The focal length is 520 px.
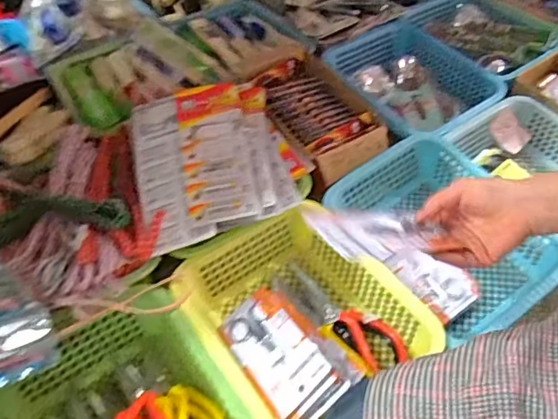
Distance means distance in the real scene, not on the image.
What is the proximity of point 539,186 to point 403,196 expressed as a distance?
35.4 cm

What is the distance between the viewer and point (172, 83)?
92.5 centimetres

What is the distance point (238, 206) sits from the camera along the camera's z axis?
692 mm

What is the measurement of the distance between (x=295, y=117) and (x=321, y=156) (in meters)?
0.113

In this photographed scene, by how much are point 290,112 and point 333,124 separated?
7.6 centimetres

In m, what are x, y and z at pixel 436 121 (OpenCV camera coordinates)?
(0.279, -0.153, 0.863)

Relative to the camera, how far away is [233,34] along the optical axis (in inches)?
41.11

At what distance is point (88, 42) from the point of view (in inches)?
42.47

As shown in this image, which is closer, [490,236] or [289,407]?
[490,236]

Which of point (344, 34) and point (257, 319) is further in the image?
point (344, 34)

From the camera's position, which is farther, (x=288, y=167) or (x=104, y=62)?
(x=104, y=62)

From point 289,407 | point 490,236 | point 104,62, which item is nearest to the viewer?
point 490,236

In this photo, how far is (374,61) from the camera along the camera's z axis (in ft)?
3.132

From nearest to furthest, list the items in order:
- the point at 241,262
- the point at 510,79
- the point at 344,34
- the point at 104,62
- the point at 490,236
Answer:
1. the point at 490,236
2. the point at 241,262
3. the point at 510,79
4. the point at 344,34
5. the point at 104,62

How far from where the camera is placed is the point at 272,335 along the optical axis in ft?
1.985

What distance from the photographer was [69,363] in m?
0.683

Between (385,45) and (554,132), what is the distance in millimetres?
359

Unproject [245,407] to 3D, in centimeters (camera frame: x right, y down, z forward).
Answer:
(-2.9, 20.6, 56.9)

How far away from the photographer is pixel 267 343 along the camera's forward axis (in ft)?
1.976

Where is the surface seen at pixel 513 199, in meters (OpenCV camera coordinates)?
(0.217, -0.009, 0.445)

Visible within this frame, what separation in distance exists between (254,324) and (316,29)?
0.595 meters

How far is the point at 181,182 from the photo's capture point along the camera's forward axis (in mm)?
720

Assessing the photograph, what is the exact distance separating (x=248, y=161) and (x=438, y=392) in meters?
0.414
